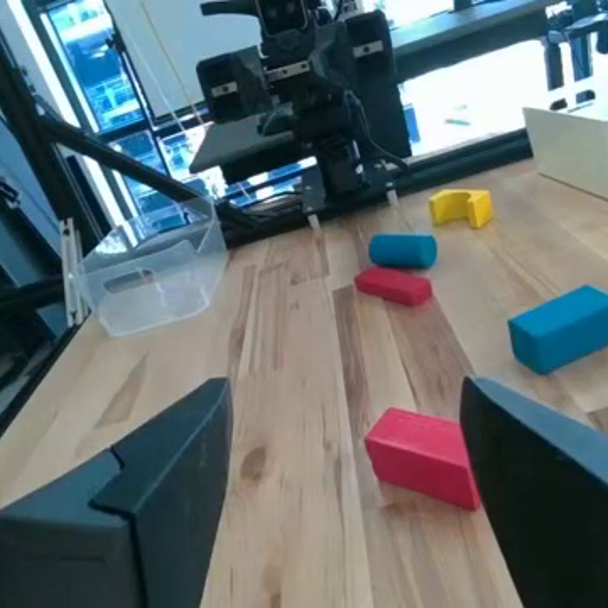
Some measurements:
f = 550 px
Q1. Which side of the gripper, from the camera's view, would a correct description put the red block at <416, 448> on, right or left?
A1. Right

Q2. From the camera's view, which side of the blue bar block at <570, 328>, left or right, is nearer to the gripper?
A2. Left

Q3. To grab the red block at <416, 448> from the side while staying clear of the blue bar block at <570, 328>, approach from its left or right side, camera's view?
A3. Left

